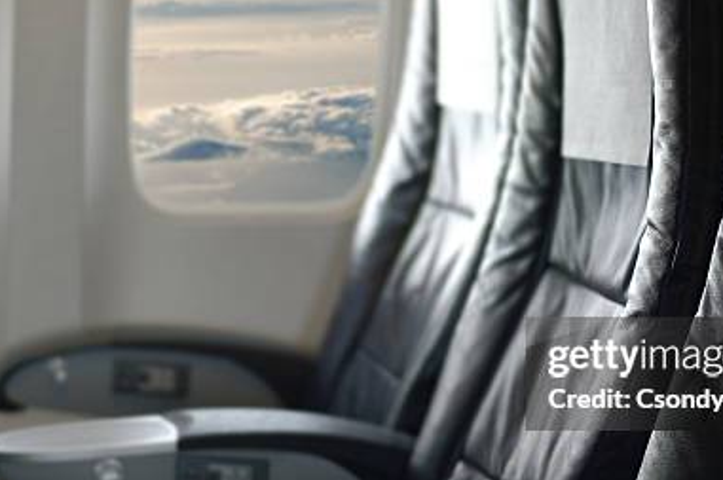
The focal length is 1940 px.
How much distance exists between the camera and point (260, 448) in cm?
298

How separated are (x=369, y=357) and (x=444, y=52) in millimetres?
544

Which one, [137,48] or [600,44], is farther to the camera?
[137,48]

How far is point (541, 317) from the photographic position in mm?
2665

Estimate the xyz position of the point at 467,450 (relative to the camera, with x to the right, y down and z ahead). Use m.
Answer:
(0.15, 0.30, 2.74)

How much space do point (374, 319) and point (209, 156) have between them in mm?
545

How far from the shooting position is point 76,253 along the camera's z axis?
364 centimetres

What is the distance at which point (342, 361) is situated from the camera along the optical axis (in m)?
3.44

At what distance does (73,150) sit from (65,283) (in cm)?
25

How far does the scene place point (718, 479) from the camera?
2.03 metres

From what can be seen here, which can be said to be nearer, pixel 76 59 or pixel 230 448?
pixel 230 448

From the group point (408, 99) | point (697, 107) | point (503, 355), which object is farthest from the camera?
point (408, 99)

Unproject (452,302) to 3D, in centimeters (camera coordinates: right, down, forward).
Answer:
(14, 10, 300)

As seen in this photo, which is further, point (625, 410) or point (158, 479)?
point (158, 479)

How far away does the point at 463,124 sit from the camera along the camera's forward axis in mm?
3186

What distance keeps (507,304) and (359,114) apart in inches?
41.1

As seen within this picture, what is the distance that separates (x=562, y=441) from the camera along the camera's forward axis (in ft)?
7.97

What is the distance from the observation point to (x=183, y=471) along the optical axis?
117 inches

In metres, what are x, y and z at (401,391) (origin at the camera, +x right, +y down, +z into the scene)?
(0.06, 0.24, 3.09)

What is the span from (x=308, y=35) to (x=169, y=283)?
1.78 feet

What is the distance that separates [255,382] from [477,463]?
1.03 meters

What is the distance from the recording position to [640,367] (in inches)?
88.8

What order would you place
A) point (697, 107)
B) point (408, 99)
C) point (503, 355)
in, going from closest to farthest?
point (697, 107) < point (503, 355) < point (408, 99)
